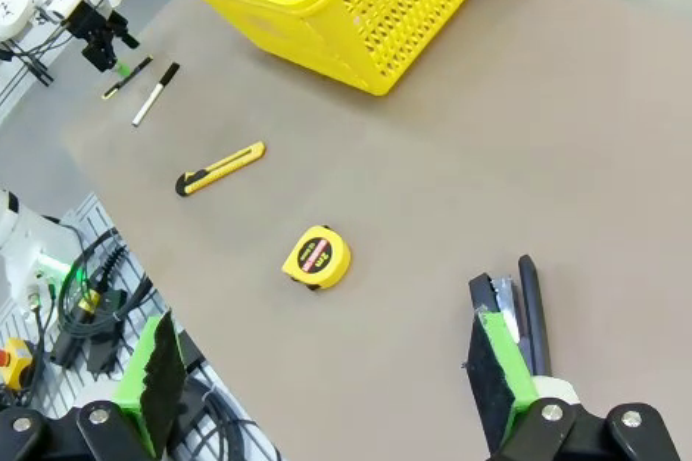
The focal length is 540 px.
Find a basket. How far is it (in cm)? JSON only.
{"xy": [345, 12], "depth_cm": 50.2}
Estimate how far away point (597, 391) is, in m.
0.340
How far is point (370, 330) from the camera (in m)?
0.470
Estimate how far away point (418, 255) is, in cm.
48.8
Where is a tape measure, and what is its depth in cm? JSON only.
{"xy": [320, 259], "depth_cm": 51.6}
